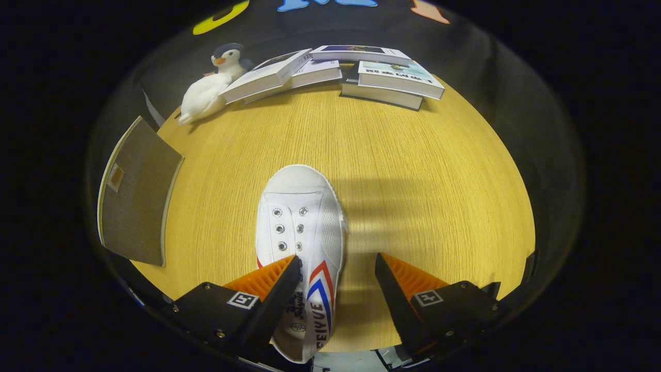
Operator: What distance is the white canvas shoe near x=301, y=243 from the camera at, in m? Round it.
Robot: 0.14 m
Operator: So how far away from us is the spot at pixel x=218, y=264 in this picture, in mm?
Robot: 180 mm
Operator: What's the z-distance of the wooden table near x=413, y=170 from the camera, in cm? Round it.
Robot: 22 cm
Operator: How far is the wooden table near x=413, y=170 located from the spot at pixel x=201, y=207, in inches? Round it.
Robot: 13 in
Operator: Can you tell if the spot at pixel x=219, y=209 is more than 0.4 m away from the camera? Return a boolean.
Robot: False
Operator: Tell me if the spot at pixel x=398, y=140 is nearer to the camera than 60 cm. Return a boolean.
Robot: True
